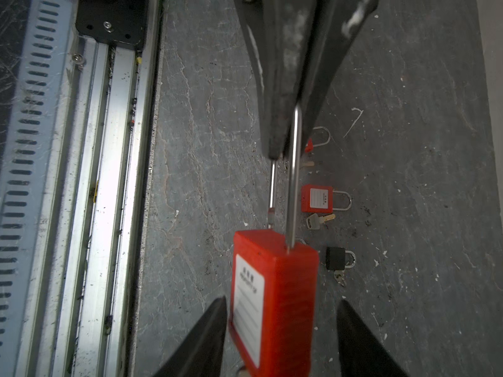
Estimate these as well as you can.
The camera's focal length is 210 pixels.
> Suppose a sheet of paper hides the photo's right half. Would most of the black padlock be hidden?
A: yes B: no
A
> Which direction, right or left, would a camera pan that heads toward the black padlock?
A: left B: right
B
